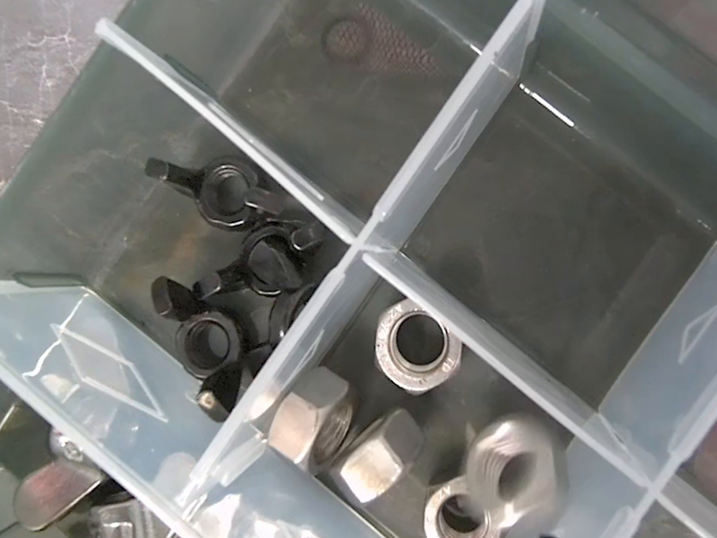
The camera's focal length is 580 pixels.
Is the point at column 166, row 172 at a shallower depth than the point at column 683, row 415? No.
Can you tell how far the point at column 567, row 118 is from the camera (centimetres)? 16.1 centimetres.
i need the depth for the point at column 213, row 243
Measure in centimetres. 18.3 centimetres.
